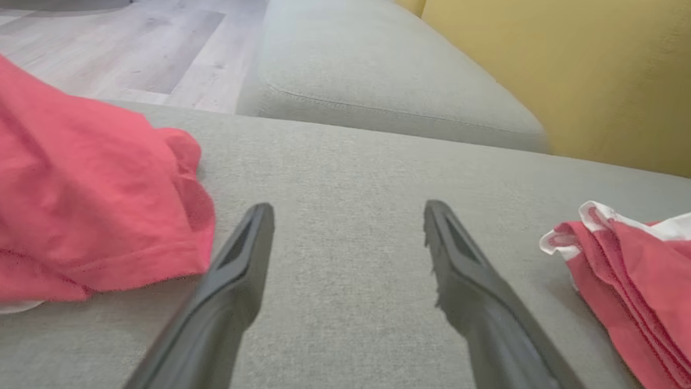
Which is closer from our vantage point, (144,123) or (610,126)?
(144,123)

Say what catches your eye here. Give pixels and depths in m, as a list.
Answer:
- yellow backrest [588,31]: 0.633 m
- folded garment [658,304]: 0.214 m

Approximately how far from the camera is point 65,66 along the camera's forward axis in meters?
1.12

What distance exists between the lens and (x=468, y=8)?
103.2 centimetres

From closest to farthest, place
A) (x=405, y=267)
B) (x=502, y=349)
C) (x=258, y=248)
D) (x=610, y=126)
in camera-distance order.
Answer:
(x=502, y=349) < (x=258, y=248) < (x=405, y=267) < (x=610, y=126)

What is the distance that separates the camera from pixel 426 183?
1.118ft

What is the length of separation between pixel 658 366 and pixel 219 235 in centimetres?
26.1

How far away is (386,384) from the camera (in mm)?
193

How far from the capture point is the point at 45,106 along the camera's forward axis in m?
0.20

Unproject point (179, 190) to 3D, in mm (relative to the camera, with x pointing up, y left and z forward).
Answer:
(2, 93, 214)

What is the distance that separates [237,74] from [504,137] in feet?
3.27

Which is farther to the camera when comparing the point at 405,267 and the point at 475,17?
the point at 475,17

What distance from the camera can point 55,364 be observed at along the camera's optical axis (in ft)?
0.56

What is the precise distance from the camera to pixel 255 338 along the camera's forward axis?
0.20 metres

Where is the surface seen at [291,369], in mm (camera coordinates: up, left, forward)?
(-82, 26, 189)

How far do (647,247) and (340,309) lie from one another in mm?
190

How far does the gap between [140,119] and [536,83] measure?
741 millimetres

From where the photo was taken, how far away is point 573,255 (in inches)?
10.07
